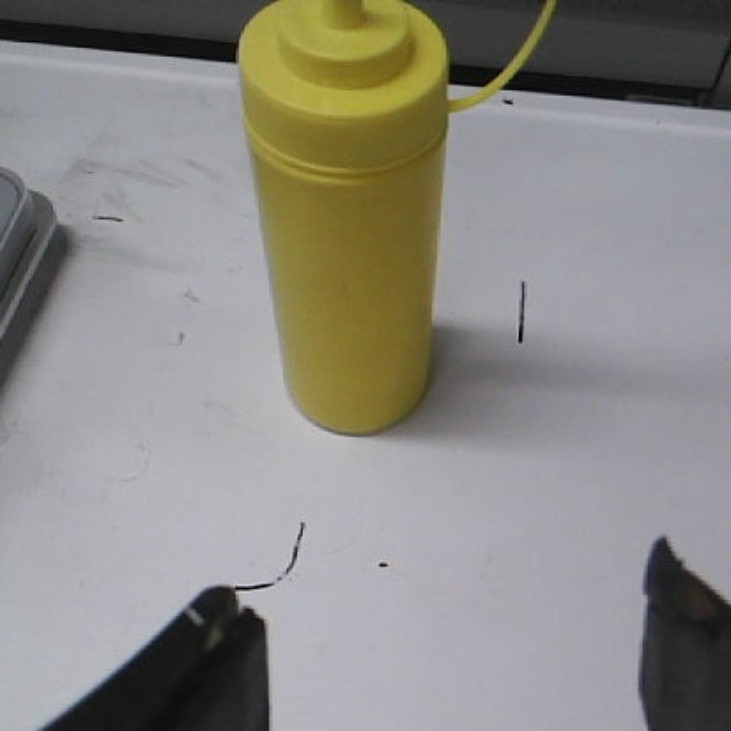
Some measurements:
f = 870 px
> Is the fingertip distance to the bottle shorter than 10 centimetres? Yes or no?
no
